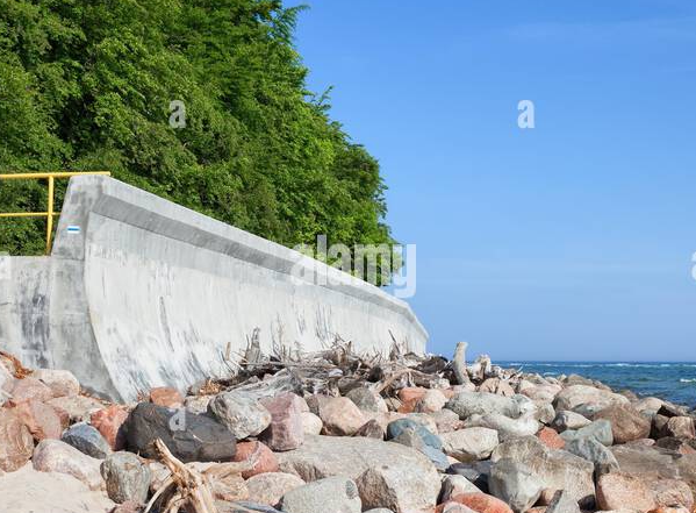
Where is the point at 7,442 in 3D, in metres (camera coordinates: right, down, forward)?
(-2.81, 1.54, 6.83)

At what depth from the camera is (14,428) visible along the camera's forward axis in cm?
698

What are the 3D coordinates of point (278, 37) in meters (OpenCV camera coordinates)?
(-2.59, -8.04, 31.85)

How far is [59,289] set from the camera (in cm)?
1011

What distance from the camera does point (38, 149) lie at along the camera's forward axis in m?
18.2

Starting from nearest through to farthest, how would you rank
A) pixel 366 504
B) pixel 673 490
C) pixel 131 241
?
pixel 366 504 → pixel 673 490 → pixel 131 241

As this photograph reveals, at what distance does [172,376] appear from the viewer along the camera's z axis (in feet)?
35.5

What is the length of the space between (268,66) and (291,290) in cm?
1643

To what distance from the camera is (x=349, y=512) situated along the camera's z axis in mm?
7187

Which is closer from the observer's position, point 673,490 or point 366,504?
point 366,504

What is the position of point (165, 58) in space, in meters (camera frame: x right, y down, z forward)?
(-4.66, -5.00, 21.88)

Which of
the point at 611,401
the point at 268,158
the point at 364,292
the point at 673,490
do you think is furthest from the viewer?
the point at 268,158

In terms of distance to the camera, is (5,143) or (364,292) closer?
(5,143)

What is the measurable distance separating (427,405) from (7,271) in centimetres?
645

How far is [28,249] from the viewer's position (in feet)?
57.3

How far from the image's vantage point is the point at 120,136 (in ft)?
66.5

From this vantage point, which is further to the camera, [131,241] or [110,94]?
[110,94]

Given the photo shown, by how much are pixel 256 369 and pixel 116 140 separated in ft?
33.8

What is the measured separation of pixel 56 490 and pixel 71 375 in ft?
10.1

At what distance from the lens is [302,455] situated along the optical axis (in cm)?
853

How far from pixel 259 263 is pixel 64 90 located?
319 inches

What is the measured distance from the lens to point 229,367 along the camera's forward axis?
490 inches

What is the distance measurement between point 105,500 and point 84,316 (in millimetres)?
3490
